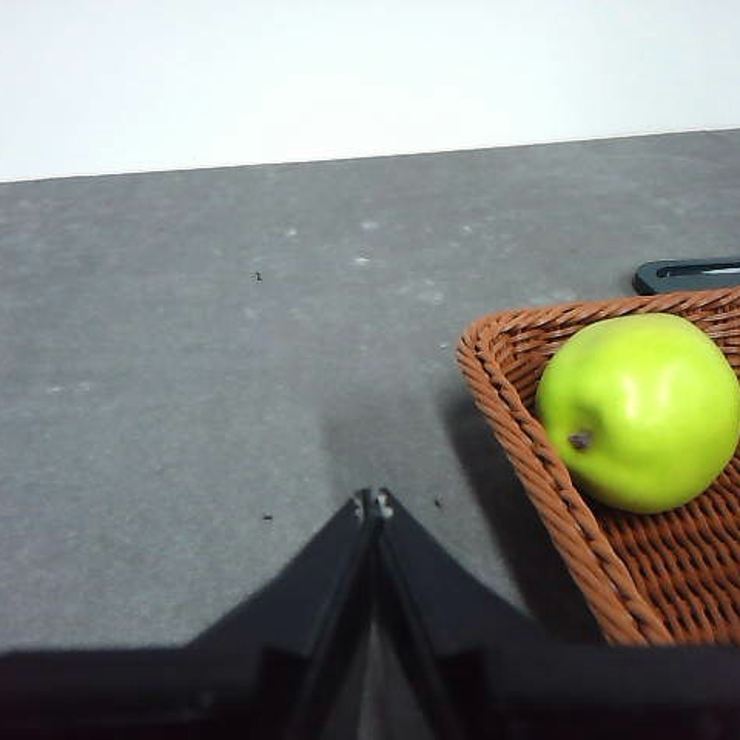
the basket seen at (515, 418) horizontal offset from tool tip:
Right 2 inches
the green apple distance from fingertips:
5 inches
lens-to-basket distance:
10 inches
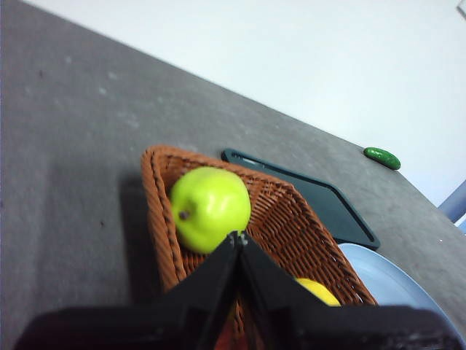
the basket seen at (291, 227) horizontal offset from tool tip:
Right 2 inches
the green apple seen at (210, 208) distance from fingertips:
5 inches
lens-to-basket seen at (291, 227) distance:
14 inches
